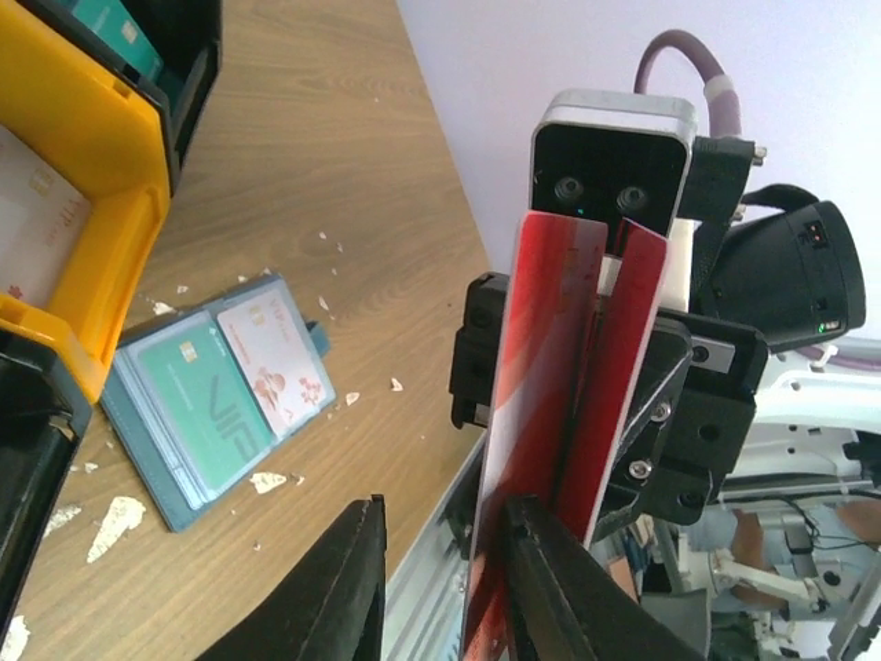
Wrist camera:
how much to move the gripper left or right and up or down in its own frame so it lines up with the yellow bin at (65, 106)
162 mm to the left; 62 mm up

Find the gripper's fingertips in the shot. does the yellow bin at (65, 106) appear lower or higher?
Higher

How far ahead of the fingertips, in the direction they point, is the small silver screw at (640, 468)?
About 61 mm

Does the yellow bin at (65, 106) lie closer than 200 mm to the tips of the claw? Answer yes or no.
No

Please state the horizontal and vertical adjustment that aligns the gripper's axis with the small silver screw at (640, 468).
62 mm to the right; 37 mm down

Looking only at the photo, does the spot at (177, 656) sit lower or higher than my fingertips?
Lower

